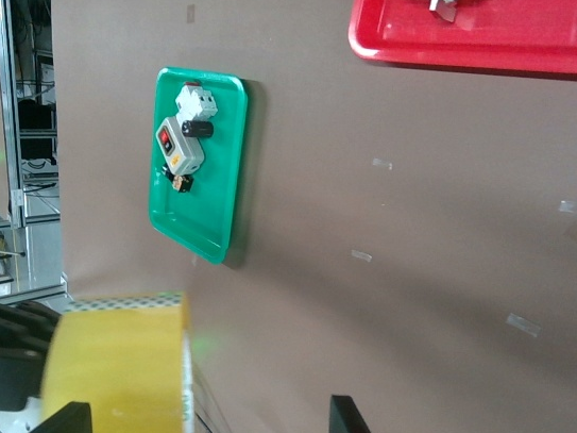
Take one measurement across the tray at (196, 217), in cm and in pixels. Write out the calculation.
True size ~ 33.0 cm
Edge pixels: (183, 245), (204, 72)
Apparent size = sqrt((204 - 183)**2 + (245 - 72)**2) = 174 px
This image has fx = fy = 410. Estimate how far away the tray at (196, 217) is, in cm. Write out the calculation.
Depth = focal length * true size / apparent size = 410 * 33.0 / 174 = 77.8 cm
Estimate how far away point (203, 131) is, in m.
0.738
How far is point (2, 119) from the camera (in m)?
1.811
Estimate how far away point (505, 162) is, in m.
0.428
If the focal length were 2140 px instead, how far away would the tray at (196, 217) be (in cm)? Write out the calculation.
Depth = focal length * true size / apparent size = 2140 * 33.0 / 174 = 405.9 cm
